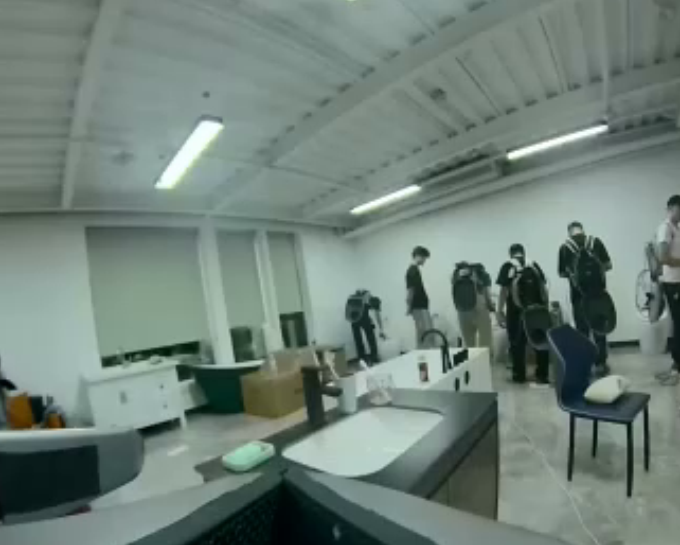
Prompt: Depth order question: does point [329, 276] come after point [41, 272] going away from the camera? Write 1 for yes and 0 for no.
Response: 1

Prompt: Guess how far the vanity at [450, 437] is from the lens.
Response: 0.69 m

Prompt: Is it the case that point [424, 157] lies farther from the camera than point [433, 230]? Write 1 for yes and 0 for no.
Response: 0

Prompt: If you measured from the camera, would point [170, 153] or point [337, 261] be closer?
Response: point [170, 153]

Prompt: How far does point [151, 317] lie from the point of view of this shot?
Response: 3.53 m

